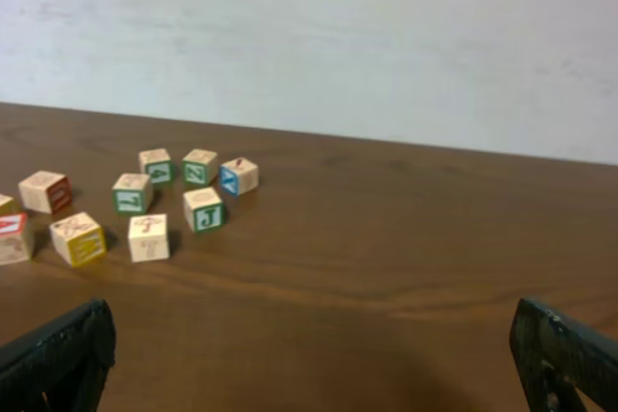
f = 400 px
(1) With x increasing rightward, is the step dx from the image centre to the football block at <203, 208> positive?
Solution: No
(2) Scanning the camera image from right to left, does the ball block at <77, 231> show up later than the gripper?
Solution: Yes
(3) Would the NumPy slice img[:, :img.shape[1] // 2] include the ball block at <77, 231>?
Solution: Yes
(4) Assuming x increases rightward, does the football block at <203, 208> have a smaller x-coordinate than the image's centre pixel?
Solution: Yes
